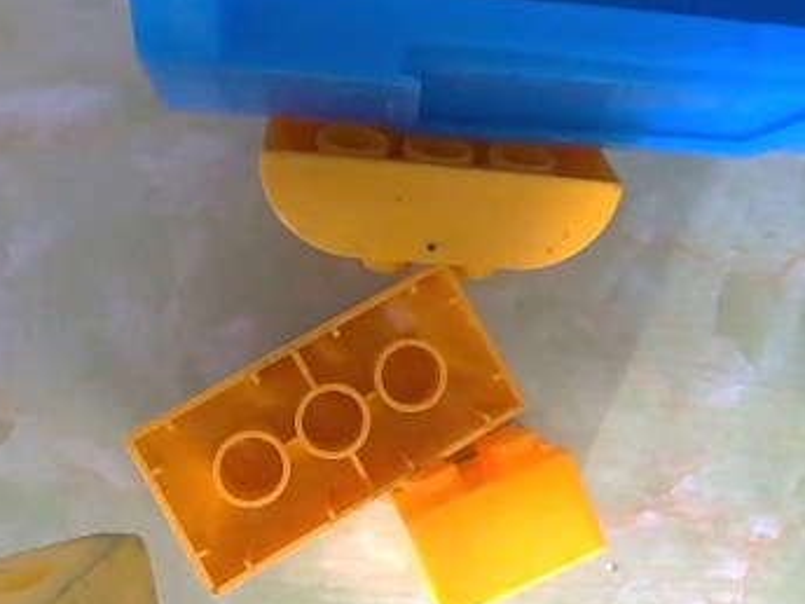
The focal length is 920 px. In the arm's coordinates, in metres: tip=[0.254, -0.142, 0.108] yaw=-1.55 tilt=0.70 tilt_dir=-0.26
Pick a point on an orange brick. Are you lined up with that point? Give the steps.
Orange brick: at (328, 427)
Where the gripper would land if lowered straight down: (408, 465)
Error right in the image ≈ -0.014 m
Error up in the image ≈ 0.006 m
Image right, in the arm's axes = (cos(yaw), sin(yaw)) = (cos(-1.55), sin(-1.55)) = (0.021, -1.000)
Image up, in the arm's axes = (-sin(yaw), cos(yaw)) = (1.000, 0.021)
Move = error right · image right + error up · image up = -0.014 · (0.021, -1.000) + 0.006 · (1.000, 0.021) = (0.006, 0.014) m
Goal = tip + move = (0.254, -0.142) + (0.006, 0.014) = (0.260, -0.128) m
Distance to move = √(0.006² + 0.014²) = 0.015 m
Lined up (within 0.02 m)? 0.015 < 0.02, so yes
